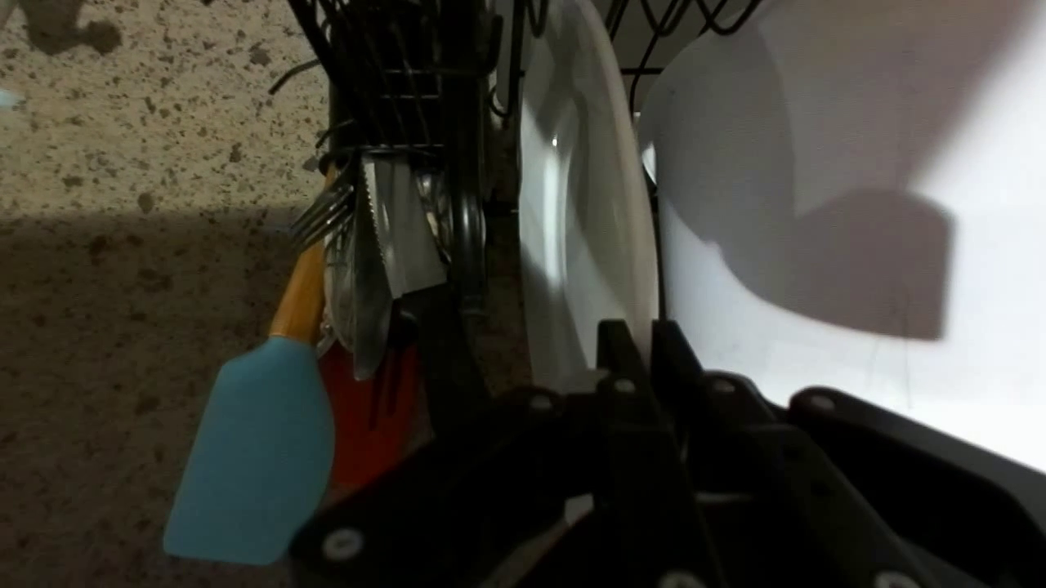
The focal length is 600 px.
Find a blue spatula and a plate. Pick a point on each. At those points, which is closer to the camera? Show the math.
Blue spatula: pixel (256, 474), depth ~ 25.7 cm
Plate: pixel (840, 123), depth ~ 17.0 cm
Comparison: 17.0 < 25.7
Answer: plate
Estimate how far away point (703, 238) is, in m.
0.216
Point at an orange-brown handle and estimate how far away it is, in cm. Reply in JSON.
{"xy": [299, 313], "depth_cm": 29.4}
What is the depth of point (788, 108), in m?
0.181
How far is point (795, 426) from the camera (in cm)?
10.6
